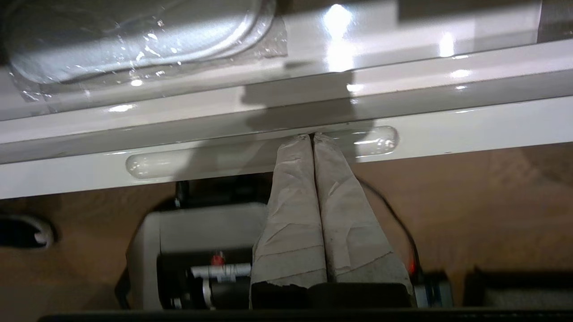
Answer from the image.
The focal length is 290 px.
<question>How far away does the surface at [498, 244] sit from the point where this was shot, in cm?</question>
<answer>82.9 centimeters.</answer>
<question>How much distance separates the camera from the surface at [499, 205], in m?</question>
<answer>0.777 meters.</answer>
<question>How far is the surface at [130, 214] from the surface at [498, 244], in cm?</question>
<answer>106.6 centimeters.</answer>
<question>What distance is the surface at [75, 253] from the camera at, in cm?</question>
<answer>89.4 centimeters.</answer>
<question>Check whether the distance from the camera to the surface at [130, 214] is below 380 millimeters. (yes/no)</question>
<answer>No.</answer>
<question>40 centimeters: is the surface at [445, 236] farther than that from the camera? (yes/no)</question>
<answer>Yes.</answer>
